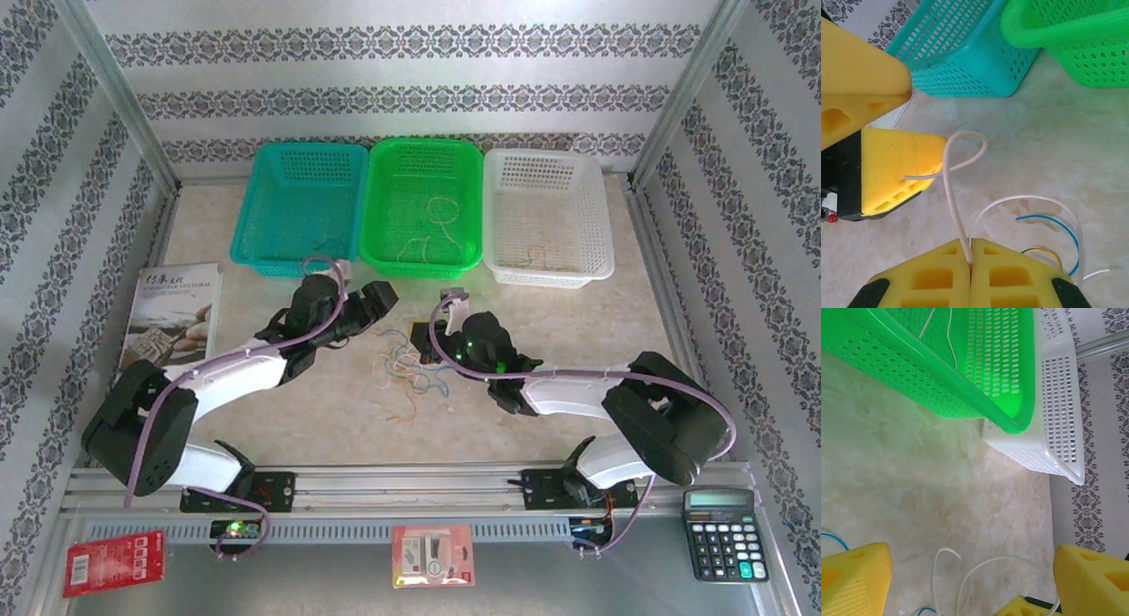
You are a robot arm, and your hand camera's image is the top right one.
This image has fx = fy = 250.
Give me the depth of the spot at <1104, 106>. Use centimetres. 23.2 centimetres
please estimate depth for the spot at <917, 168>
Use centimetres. 14.7 centimetres
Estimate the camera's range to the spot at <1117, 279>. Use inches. 6.2 inches
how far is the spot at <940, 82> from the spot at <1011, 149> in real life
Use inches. 5.7 inches
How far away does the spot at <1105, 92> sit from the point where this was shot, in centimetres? 24.0 centimetres
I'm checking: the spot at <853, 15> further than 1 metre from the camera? no
